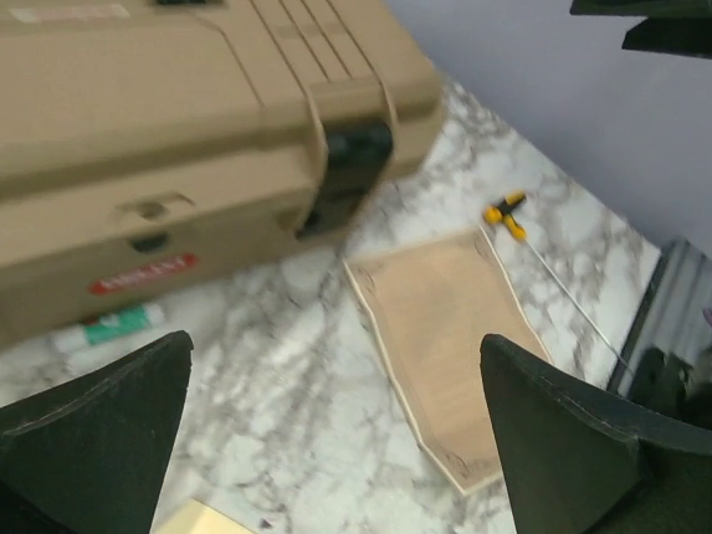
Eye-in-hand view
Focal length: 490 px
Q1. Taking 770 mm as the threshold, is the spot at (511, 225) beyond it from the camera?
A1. No

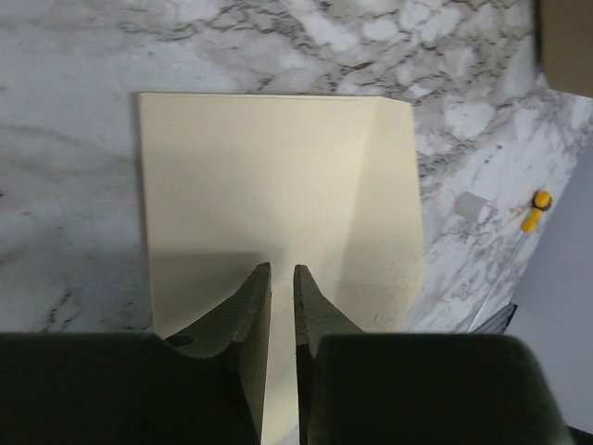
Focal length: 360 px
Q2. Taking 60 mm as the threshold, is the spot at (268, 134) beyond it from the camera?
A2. Yes

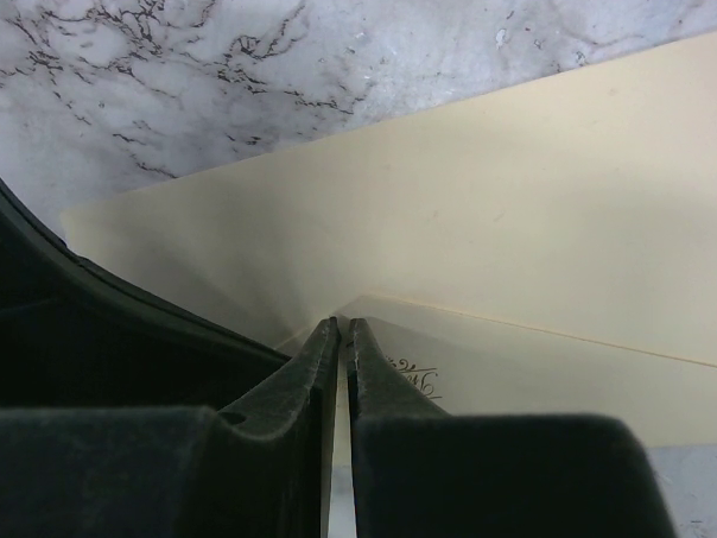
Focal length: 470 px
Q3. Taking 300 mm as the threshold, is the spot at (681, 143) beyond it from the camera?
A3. No

